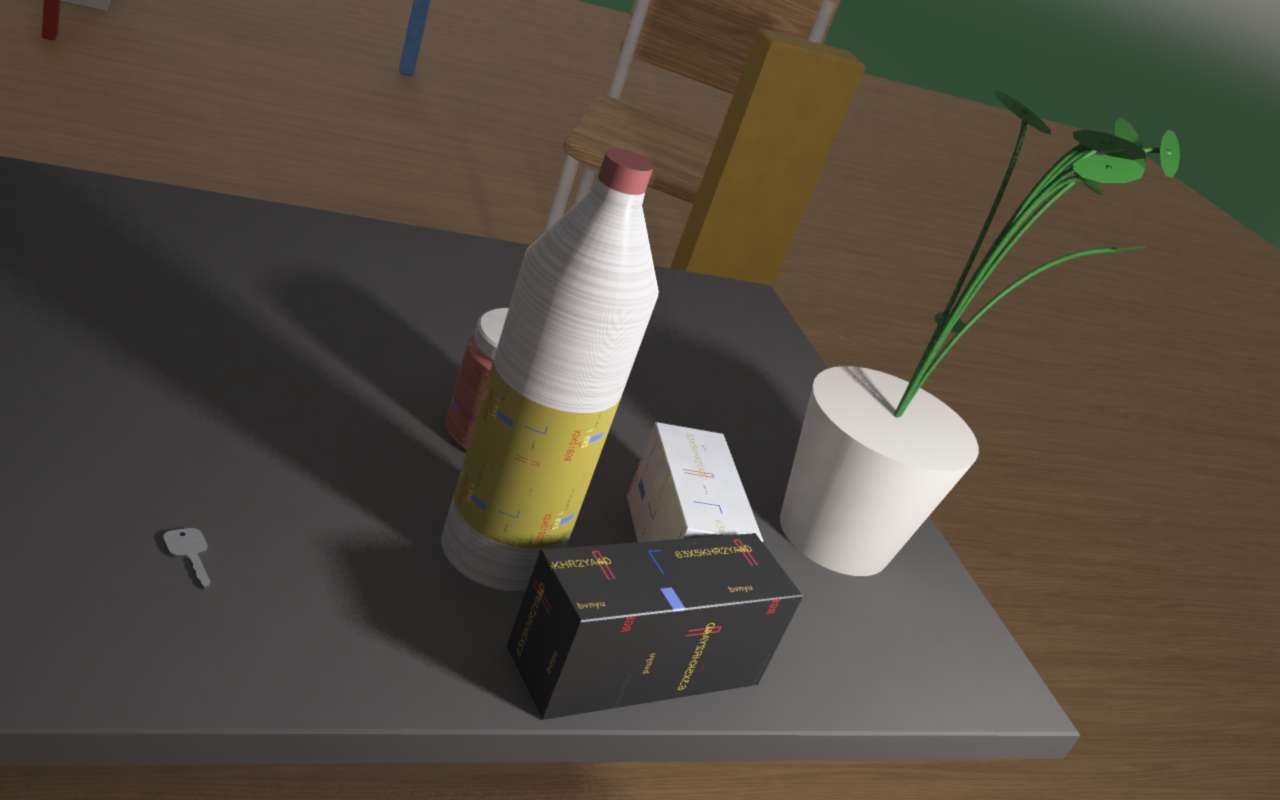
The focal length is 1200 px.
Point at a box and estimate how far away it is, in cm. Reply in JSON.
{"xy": [649, 621], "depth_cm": 73.3}
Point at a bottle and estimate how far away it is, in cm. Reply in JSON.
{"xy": [555, 380], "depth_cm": 74.6}
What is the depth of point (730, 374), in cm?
120.9
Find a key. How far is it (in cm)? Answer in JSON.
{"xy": [188, 550], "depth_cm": 76.7}
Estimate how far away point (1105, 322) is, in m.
3.91
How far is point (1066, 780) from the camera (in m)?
1.97
